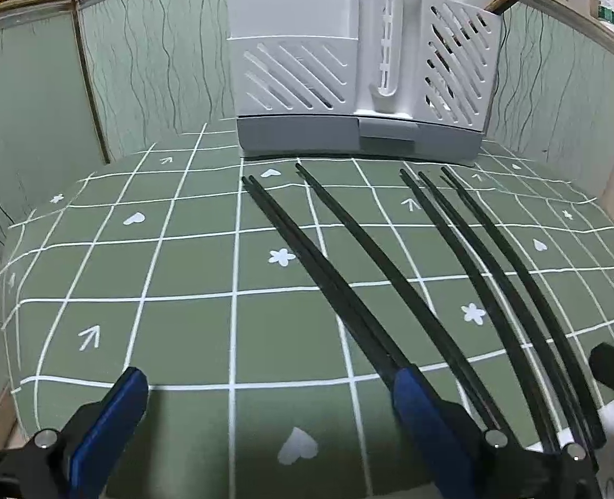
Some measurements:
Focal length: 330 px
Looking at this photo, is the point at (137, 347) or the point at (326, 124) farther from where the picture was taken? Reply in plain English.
Looks like the point at (326, 124).

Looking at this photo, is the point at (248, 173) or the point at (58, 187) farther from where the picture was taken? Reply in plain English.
Looks like the point at (58, 187).

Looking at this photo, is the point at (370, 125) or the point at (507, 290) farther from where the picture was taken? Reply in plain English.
Looks like the point at (370, 125).

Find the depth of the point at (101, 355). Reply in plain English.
4.8 inches or so.

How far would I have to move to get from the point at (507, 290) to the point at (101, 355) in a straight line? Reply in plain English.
It comes to 8.5 inches.

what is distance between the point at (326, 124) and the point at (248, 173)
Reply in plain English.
Just about 3.1 inches.

